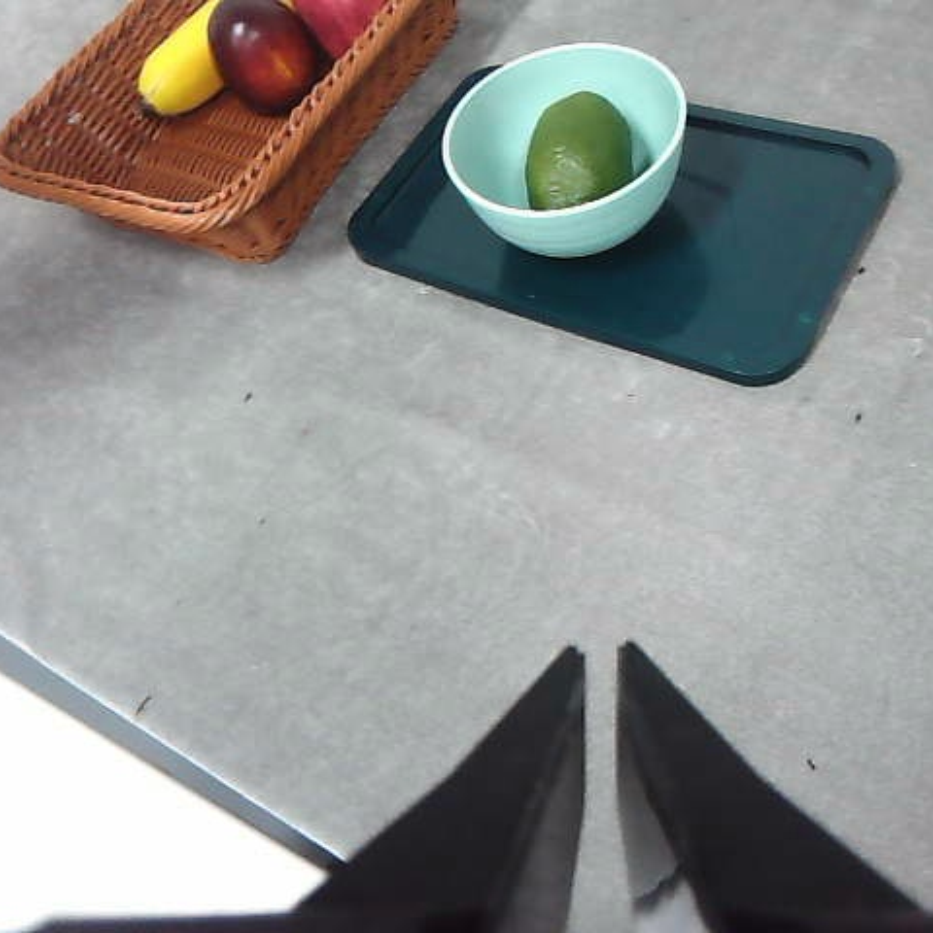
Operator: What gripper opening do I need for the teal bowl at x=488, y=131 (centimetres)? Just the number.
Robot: 11.4
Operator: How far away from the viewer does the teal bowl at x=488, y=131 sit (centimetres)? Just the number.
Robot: 45.6
